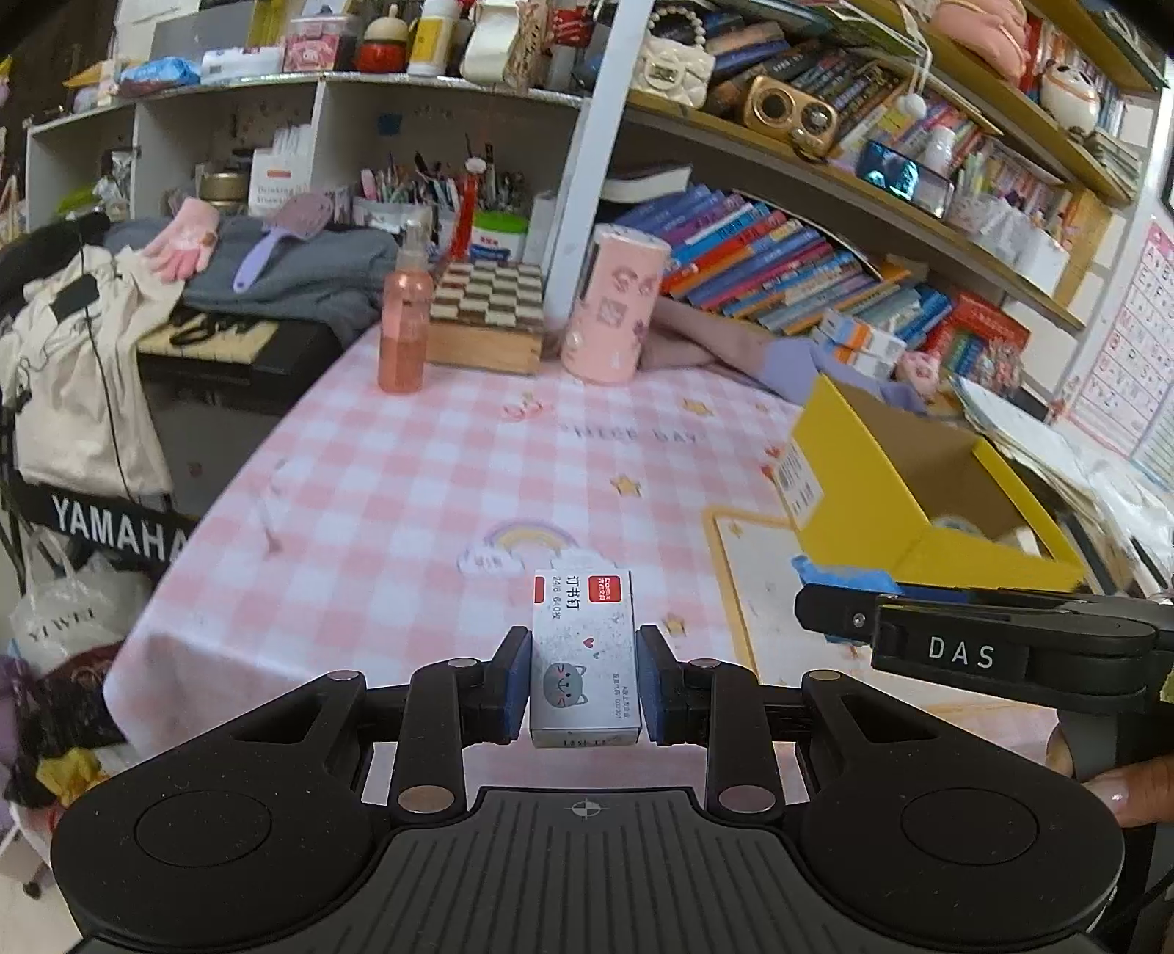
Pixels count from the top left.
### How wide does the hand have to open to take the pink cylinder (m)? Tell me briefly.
Best guess: 0.079 m.

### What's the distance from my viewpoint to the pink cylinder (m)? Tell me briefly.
It's roughly 0.513 m from the lens.

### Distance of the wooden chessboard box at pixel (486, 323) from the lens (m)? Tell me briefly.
I'd estimate 0.537 m.

